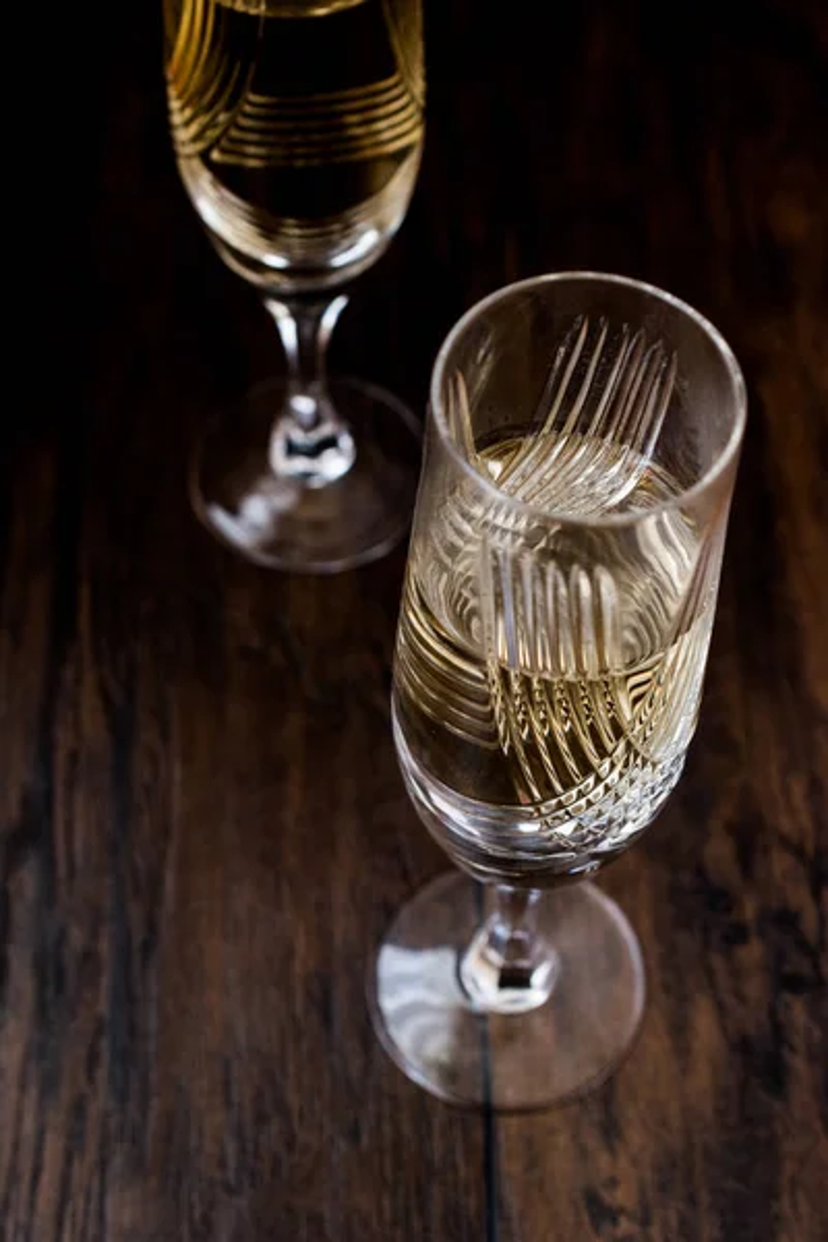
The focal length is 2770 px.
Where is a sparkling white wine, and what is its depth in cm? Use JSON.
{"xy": [549, 669], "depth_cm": 49.6}
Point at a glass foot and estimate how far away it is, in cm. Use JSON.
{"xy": [512, 1038], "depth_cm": 63.3}
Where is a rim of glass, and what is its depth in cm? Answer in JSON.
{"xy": [590, 518], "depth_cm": 46.9}
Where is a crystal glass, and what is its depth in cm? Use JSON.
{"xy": [549, 671], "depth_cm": 49.6}
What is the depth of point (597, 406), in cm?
52.9
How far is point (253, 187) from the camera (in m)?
0.620
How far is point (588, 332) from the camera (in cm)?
52.5
